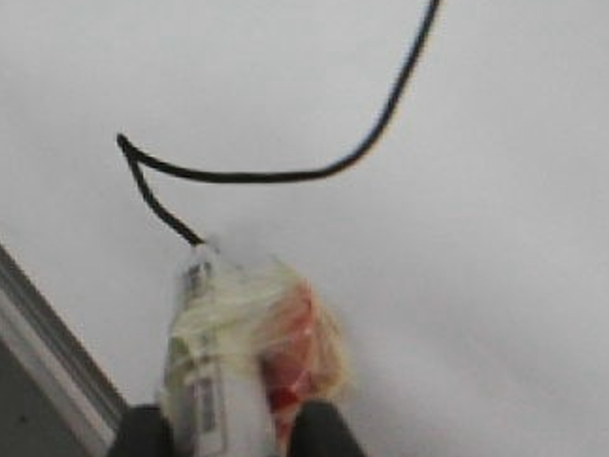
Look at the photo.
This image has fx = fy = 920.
> Estimate the real-world distance between the point at (581, 178) and the point at (251, 165).
1. 1.8 cm
2. 3.5 cm
3. 7.0 cm
3. 7.0 cm
> In terms of distance from the camera, does the point at (581, 178) exceed the point at (212, 365)?
1. Yes
2. No
1. Yes
> The point at (82, 269) — depth?
1. 44.2 cm
2. 23.4 cm
2. 23.4 cm
> What is the distance between the camera and the point at (198, 133)?
1. 39.6 cm
2. 20.9 cm
2. 20.9 cm
